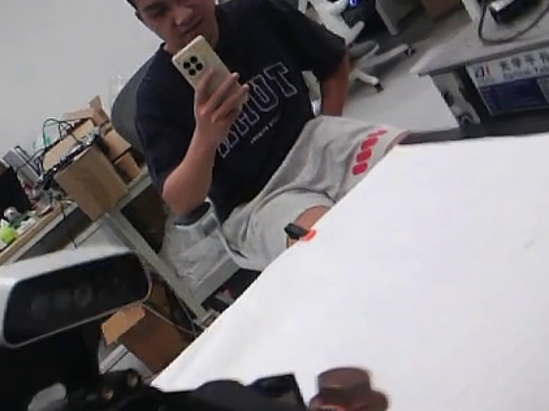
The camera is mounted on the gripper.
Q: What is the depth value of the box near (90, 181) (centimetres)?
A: 217 cm
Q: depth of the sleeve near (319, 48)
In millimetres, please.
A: 1497 mm
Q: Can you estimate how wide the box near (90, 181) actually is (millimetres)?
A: 178 mm
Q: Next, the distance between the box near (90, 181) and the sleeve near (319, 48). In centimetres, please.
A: 97 cm
